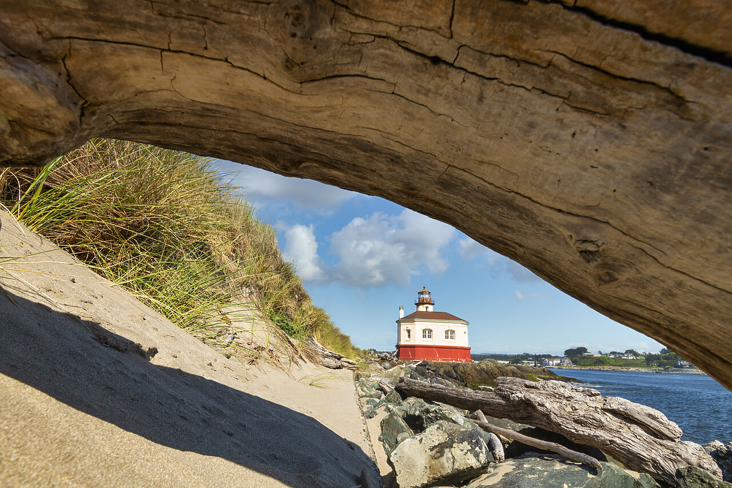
[request] Taking depth into account, what's the distance between point (441,11) and the driftwood log near (581,421)? (in feet) Digits only.
[reply] 13.4
[request] Give the depth of the driftwood log near (581,421) relative to the camera. (in feet) Digits only.
[reply] 13.4
[request] Which object lies further away from the lens, point (441,11) or the thin driftwood stick near (537,443)?
[reply] thin driftwood stick near (537,443)
[request] Now determine: the lichen-covered rock near (430,414) or point (440,142), which is farther from the camera?
[reply] lichen-covered rock near (430,414)
[request] What is the distance between point (647,198) and the lichen-covered rock near (430,414), measured point to point? (in feet) Digits only.
[reply] 11.2
